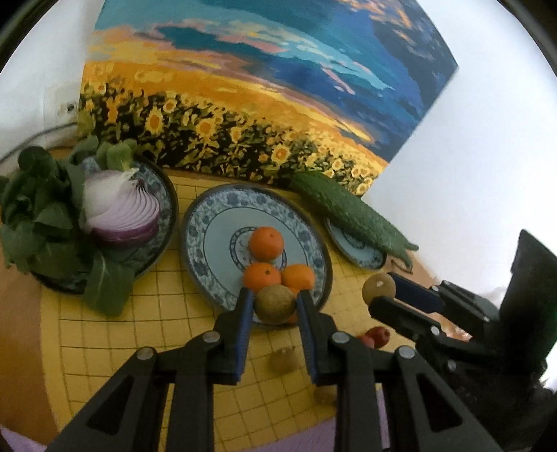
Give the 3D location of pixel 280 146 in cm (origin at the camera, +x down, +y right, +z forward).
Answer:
(-10.8, 0.3, 28.7)

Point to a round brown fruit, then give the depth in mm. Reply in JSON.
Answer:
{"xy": [275, 303], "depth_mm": 113}

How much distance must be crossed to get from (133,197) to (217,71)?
15.5cm

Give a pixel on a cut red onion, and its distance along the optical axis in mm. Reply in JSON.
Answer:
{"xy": [120, 212], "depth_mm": 130}

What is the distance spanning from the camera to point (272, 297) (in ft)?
0.378

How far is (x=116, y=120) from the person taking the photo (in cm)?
17.5

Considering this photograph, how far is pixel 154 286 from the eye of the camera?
0.161 meters

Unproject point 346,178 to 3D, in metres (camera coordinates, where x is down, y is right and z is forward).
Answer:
(-0.086, 0.122, 0.373)

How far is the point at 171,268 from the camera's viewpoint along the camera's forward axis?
0.589ft

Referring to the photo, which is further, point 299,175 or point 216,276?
point 299,175

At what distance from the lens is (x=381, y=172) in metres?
0.390

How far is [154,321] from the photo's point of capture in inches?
5.66

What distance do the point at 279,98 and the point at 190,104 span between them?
4.05 inches

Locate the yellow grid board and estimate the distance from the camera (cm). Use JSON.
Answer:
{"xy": [113, 338], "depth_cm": 11.6}

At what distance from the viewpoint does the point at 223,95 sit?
208mm

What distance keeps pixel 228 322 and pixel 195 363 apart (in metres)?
0.029

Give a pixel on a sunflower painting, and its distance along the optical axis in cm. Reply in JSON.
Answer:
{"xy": [246, 101], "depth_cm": 22.3}

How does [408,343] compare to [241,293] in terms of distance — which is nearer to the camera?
[241,293]

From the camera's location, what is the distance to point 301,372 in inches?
6.97

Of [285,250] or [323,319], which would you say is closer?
[323,319]

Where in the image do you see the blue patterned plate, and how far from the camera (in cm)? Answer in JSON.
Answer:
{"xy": [205, 242], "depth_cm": 20.8}

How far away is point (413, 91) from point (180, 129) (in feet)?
1.143
